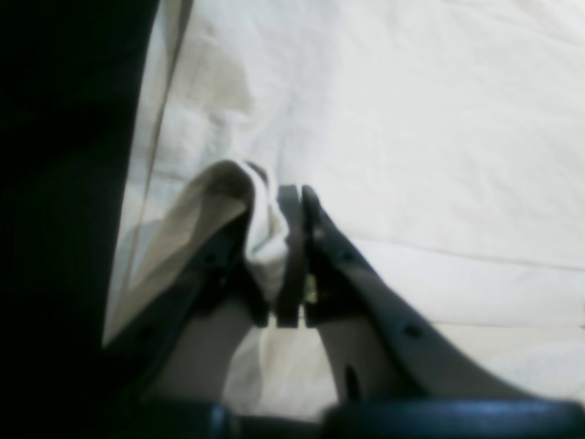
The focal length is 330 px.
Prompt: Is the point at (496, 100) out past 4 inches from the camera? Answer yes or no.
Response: yes

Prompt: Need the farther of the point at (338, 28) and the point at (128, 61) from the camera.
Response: point at (338, 28)

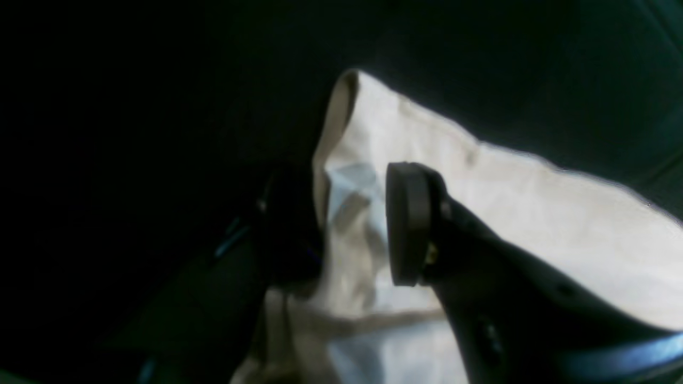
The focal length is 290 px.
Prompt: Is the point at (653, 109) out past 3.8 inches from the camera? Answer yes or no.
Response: yes

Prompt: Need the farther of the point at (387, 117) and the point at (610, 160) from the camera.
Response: point at (610, 160)

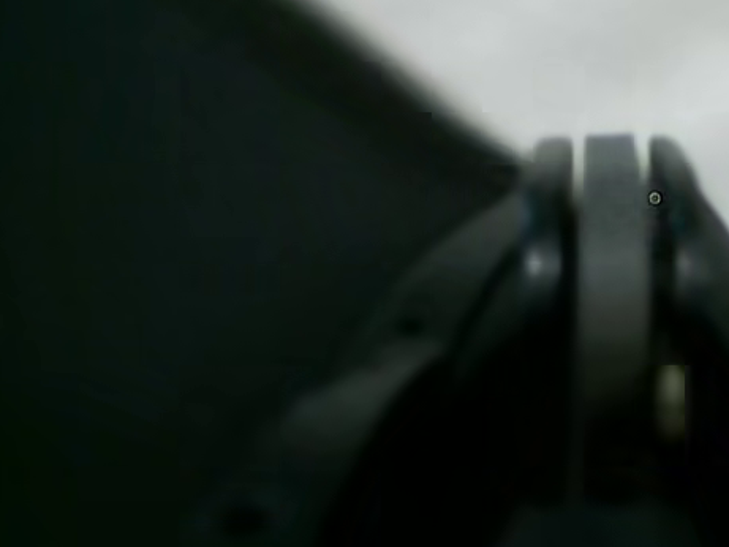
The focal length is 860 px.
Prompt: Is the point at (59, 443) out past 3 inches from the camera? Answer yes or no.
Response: yes

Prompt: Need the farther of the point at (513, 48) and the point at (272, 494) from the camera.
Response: point at (513, 48)

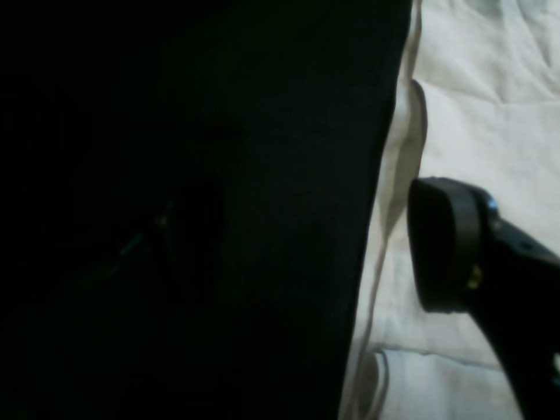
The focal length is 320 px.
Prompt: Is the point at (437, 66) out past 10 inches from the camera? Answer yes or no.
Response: no

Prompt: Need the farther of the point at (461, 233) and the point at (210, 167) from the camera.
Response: point at (210, 167)

